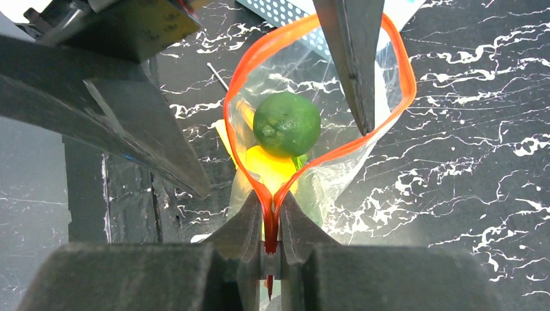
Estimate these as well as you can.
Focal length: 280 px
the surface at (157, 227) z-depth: 39.3 cm
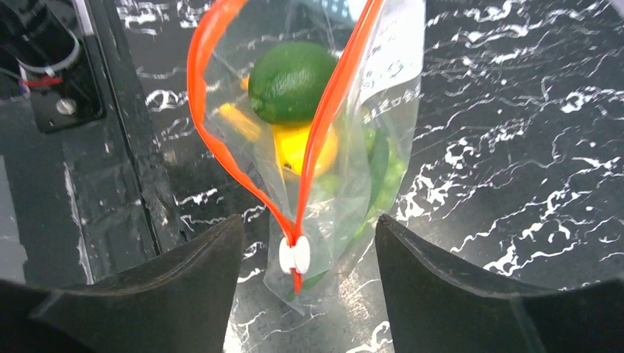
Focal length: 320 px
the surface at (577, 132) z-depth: 41.2 cm
